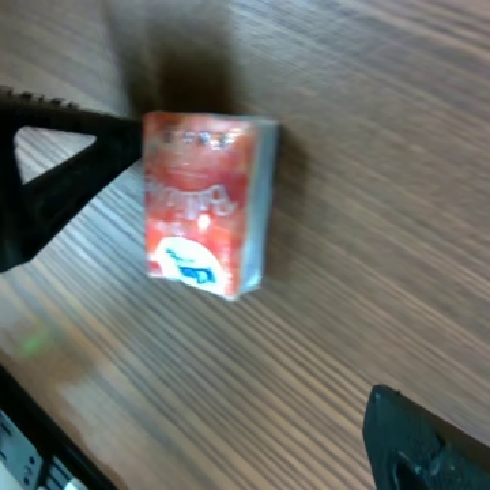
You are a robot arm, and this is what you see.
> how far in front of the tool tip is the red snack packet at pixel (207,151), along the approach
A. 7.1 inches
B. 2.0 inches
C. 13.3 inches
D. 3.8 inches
D. 3.8 inches
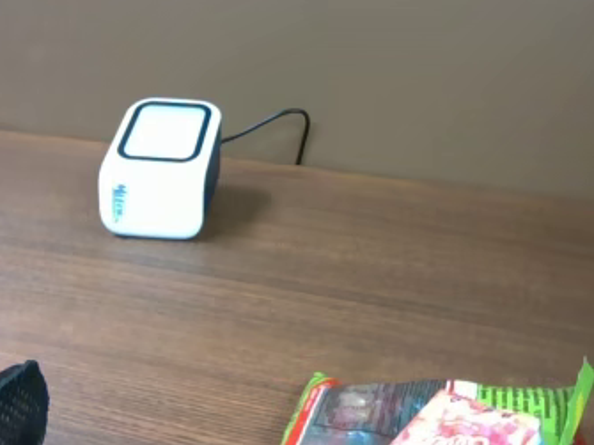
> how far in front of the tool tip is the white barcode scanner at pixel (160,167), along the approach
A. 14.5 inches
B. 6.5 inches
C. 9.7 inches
A. 14.5 inches
